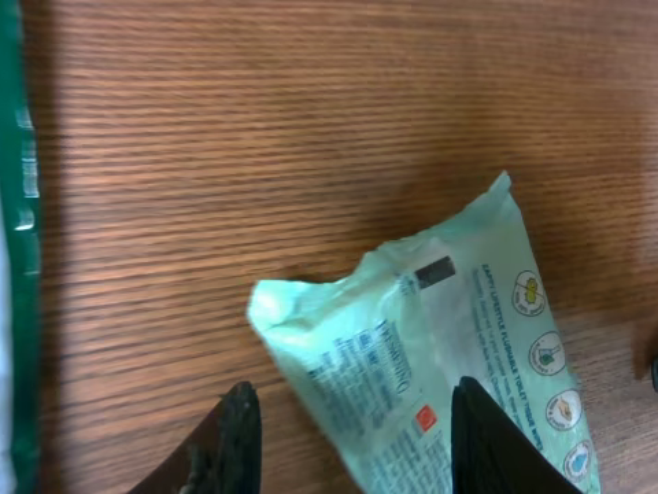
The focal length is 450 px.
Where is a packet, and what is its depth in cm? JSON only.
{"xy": [436, 316], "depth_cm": 11.2}
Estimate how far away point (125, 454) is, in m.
0.113
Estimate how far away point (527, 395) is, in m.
0.124
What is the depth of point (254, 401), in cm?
8.1
